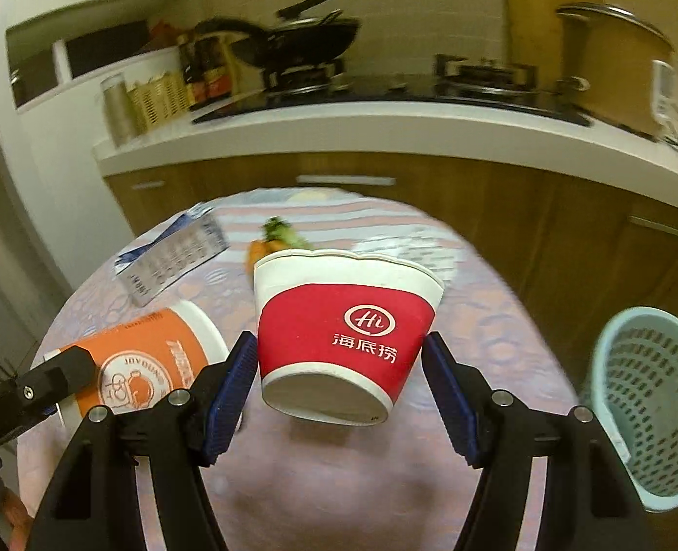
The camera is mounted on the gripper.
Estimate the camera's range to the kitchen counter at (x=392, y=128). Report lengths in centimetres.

Its depth is about 32.8 cm.

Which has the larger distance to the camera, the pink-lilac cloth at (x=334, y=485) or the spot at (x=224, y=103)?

The spot at (x=224, y=103) lies farther out.

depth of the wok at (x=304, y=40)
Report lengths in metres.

Close to 0.453 m.

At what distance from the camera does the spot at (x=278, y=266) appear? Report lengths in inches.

Approximately 5.5 in.

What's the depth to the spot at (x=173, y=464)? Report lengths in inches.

Estimated at 2.0 in.

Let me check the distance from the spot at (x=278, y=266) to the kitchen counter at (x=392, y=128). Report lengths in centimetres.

My estimate is 27.2 cm.

